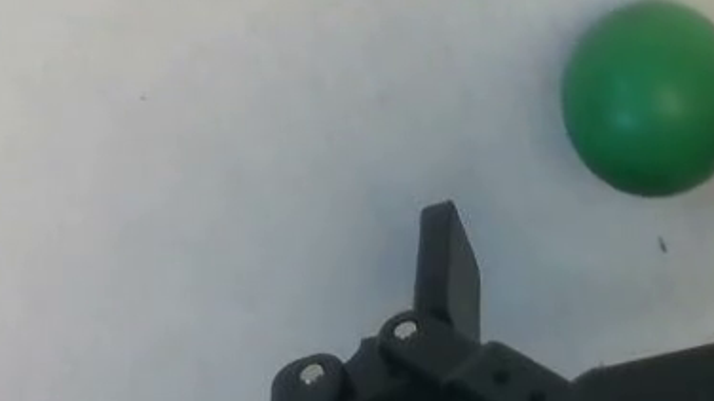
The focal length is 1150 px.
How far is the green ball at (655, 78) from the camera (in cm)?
25.5
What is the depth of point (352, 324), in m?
0.350
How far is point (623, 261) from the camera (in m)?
0.327
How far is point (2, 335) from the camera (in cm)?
36.4
